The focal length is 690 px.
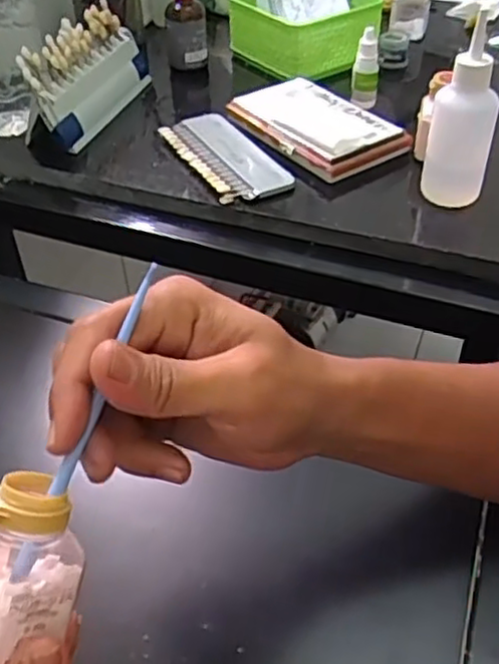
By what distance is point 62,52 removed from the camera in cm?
62.4

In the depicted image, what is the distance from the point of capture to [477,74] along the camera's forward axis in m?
0.495

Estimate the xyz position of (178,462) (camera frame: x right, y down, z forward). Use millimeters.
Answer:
(-31, 57, 305)

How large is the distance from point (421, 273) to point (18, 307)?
1.093 feet

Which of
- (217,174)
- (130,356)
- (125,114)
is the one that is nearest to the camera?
(130,356)

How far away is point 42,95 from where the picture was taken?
23.82 inches

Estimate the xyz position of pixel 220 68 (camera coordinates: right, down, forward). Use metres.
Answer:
(-0.042, -0.376, 0.970)

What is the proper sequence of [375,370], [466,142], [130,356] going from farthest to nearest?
[466,142], [375,370], [130,356]

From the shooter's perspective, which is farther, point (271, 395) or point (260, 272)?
point (260, 272)

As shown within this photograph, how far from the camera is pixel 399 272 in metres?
0.543

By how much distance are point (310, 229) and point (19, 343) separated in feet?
0.838

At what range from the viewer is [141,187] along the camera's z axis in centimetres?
59.7

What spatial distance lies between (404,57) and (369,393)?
0.561 m

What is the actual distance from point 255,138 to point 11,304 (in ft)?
0.872

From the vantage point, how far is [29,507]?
10.08 inches

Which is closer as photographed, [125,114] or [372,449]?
[372,449]

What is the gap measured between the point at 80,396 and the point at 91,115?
0.455 m

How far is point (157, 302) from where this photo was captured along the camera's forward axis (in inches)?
11.68

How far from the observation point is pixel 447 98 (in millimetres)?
510

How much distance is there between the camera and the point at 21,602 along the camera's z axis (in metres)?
0.252

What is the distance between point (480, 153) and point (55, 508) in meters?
0.417

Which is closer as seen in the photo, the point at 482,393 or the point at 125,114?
the point at 482,393

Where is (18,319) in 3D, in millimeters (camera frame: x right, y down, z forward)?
(-193, -11, 582)
